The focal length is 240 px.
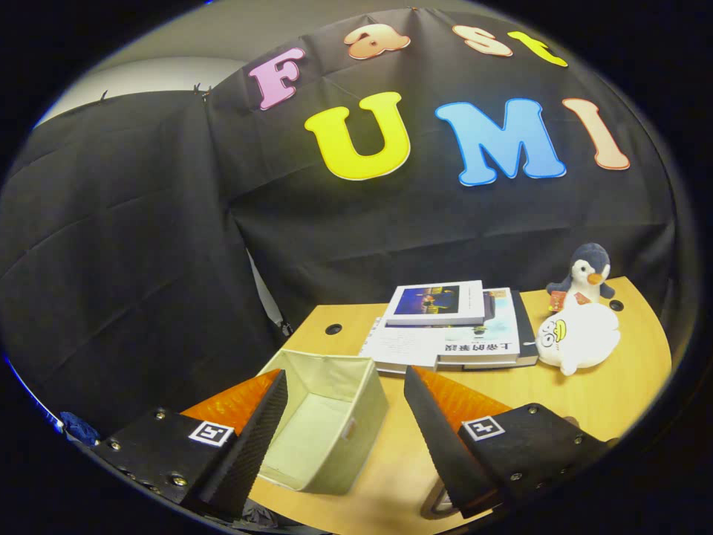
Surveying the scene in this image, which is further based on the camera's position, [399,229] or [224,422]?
[399,229]

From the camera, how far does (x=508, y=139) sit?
0.51m

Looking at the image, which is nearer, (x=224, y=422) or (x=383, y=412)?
(x=224, y=422)

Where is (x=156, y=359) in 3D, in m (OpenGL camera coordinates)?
(-0.707, -0.367, -0.586)

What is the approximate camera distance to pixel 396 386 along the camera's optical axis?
0.45 metres

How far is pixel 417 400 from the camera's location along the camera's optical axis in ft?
0.36

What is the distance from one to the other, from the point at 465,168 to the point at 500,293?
16.34 inches

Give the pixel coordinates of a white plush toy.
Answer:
(575, 334)

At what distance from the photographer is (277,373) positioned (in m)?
0.13

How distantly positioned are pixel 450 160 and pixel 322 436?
0.85 m

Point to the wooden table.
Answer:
(605, 394)

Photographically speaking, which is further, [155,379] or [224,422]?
[155,379]

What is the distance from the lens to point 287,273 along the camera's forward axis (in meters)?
1.03

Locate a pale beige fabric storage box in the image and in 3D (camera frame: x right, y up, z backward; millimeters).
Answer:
(327, 423), at (-54, -356, -388)

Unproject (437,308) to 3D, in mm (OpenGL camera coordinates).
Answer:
(185, -106, -529)

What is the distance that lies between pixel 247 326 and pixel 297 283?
32.3 cm

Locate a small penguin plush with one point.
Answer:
[587, 275]

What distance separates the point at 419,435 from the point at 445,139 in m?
0.83

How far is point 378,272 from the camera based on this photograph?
34.18 inches

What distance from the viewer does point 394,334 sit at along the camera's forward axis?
0.52 meters

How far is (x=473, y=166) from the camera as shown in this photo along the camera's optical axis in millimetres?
600
